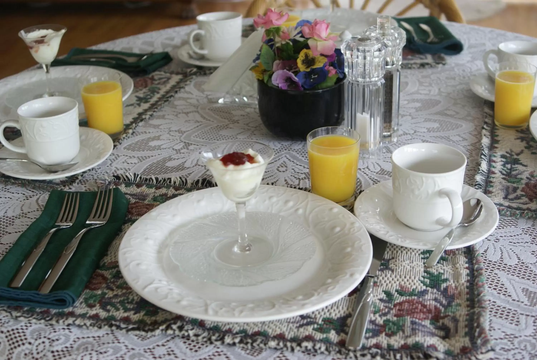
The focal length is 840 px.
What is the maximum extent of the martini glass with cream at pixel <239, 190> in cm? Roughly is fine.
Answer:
13 cm.
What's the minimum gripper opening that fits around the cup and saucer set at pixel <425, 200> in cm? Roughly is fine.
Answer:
15 cm.
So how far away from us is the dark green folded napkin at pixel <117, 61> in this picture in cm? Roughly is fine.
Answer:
148 cm.
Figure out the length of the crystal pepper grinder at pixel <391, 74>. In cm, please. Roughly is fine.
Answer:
17 cm.
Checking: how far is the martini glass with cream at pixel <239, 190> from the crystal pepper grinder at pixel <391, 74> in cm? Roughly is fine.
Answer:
37 cm.
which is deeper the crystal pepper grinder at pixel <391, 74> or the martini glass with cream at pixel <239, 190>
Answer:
The crystal pepper grinder.
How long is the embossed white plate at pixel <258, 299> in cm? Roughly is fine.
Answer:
26 cm.
